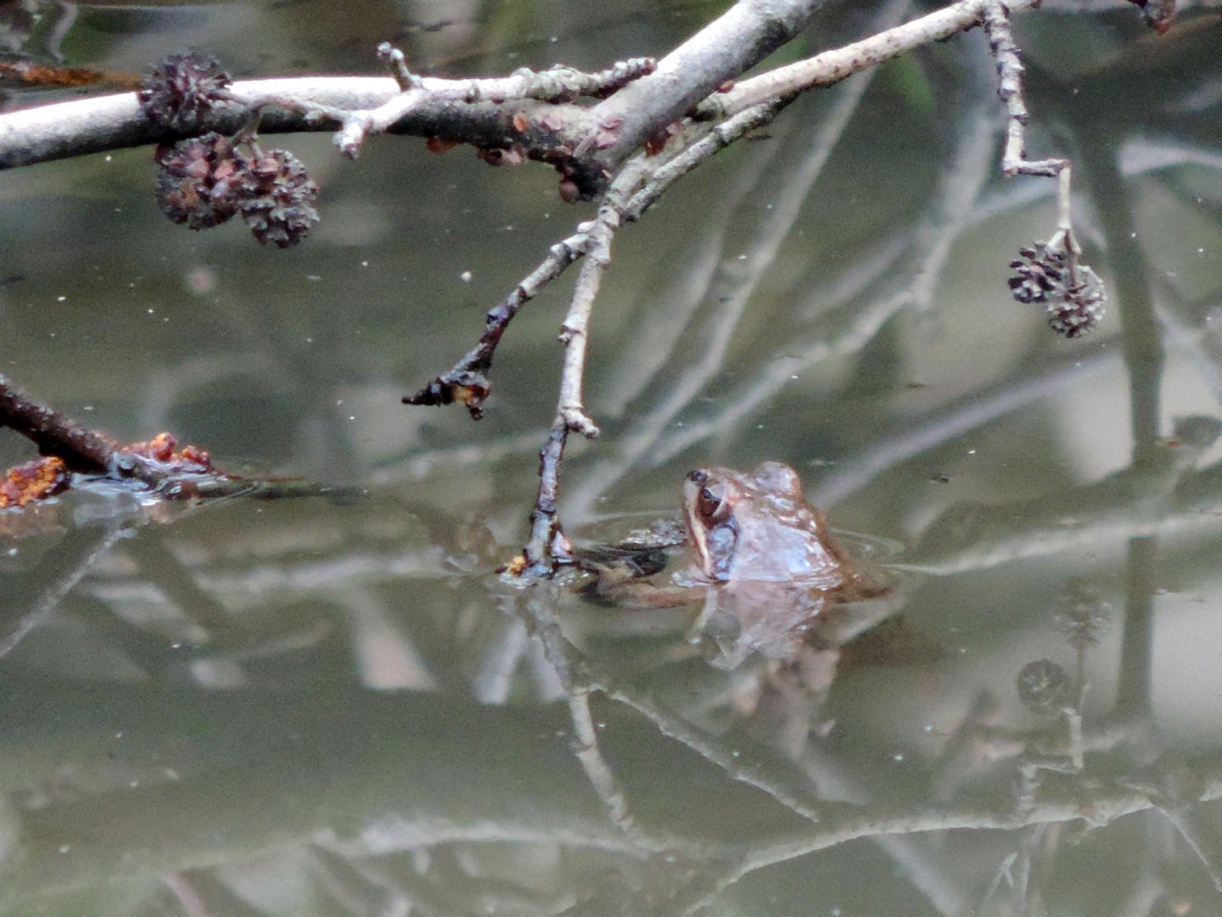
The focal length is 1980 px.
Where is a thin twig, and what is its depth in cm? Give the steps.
Position in the image: (571, 377)
Endpoints: (535, 575), (633, 160)
Apparent size = sqrt((633 - 535)^2 + (575 - 160)^2) = 426 px
Real size ≈ 7.3 cm
Distance from the camera = focal length * real size / apparent size = 1980 * 7.3 / 426 = 33.9 cm
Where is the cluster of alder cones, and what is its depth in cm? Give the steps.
Position in the image: (222, 160)
Endpoints: (152, 75), (294, 244)
Apparent size = sqrt((294 - 152)^2 + (244 - 75)^2) = 221 px
Real size ≈ 3.3 cm
Distance from the camera = focal length * real size / apparent size = 1980 * 3.3 / 221 = 29.6 cm
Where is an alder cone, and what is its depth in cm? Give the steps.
Position in the image: (277, 199)
Endpoints: (266, 153), (290, 246)
Apparent size = sqrt((290 - 266)^2 + (246 - 153)^2) = 96 px
Real size ≈ 1.4 cm
Distance from the camera = focal length * real size / apparent size = 1980 * 1.4 / 96 = 28.9 cm
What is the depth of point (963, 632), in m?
0.371
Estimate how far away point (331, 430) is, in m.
0.469
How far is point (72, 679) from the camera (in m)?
0.349
